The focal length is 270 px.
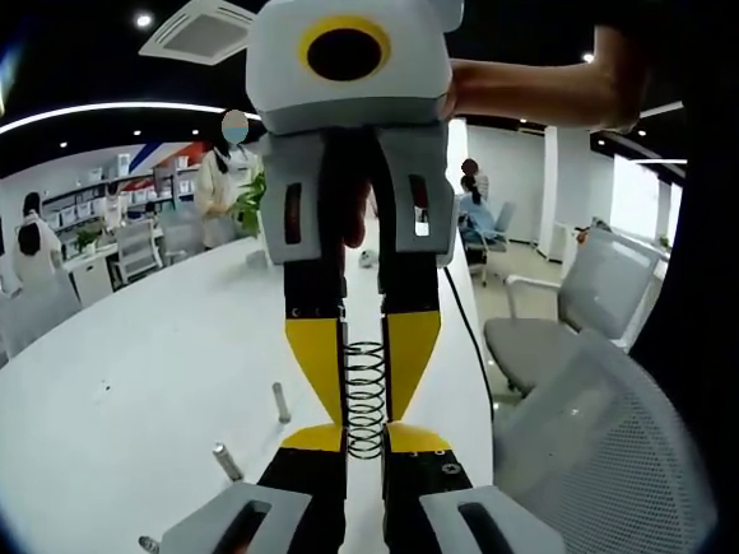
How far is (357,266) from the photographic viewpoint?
2.888 ft

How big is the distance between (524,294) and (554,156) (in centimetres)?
273.1

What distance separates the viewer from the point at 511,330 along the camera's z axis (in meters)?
0.995

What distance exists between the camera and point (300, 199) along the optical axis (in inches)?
4.08

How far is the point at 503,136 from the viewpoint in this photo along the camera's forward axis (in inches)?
171.86

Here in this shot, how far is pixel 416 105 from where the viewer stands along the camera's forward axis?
0.297 ft

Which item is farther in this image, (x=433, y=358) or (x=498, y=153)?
(x=498, y=153)

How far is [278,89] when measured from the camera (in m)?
0.075

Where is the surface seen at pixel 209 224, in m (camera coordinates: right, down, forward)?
(-0.936, -0.326, 1.369)

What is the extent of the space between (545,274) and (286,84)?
3.998 metres

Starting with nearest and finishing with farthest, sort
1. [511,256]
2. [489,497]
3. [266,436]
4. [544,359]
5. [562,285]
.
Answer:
[489,497] → [266,436] → [544,359] → [562,285] → [511,256]

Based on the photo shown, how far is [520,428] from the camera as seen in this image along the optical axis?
0.232 meters

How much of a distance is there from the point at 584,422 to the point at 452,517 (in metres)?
0.244

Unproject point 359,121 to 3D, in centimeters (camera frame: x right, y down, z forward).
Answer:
(-0.4, -6.6, 10.0)

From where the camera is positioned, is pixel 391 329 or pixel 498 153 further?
pixel 498 153

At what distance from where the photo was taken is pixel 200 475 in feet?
0.615

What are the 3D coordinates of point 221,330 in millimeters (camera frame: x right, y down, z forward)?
(-306, 105, 486)

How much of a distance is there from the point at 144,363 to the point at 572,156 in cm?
513.1

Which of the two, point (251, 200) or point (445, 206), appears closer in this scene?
point (445, 206)

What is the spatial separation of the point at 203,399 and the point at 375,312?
37.7 centimetres

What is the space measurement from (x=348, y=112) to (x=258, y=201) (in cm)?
71.1

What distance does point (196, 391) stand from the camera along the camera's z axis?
31.4cm

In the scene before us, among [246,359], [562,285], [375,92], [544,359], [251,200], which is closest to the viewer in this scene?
[375,92]
